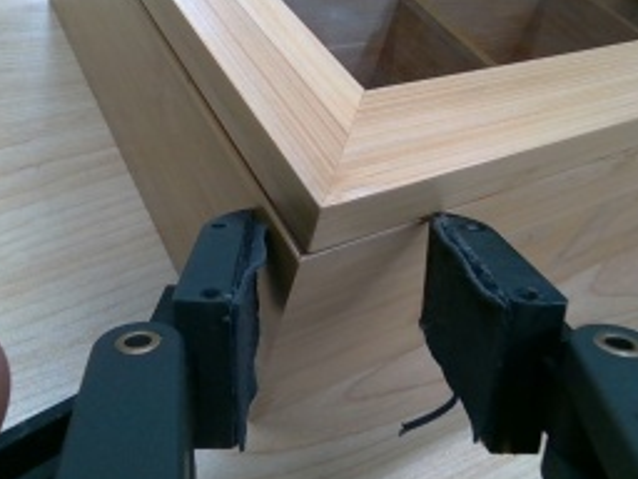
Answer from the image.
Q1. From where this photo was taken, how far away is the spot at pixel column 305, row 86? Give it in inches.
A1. 3.9 inches.

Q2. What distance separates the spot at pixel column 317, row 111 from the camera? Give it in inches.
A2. It's roughly 3.7 inches from the lens.

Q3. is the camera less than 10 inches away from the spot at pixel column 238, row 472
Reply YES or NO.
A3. YES.

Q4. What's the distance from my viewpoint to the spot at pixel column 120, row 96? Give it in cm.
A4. I'd estimate 17.9 centimetres.

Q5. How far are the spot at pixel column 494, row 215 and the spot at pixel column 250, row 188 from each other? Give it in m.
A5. It comes to 0.052 metres.

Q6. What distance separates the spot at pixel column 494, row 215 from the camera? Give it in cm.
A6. About 11.5 centimetres.

